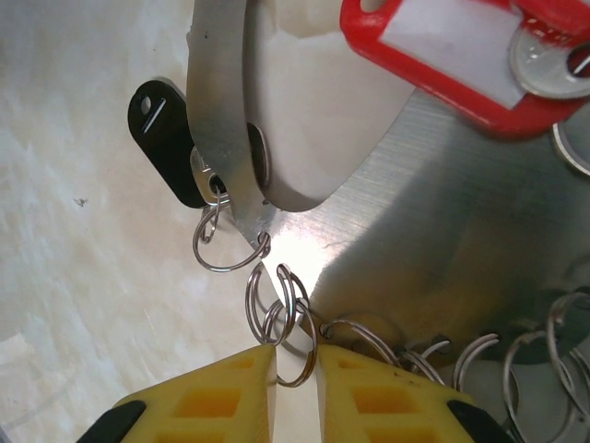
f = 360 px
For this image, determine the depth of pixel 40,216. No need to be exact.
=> 17 cm
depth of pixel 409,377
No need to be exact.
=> 7 cm
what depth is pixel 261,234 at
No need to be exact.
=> 10 cm
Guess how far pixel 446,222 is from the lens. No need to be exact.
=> 8 cm
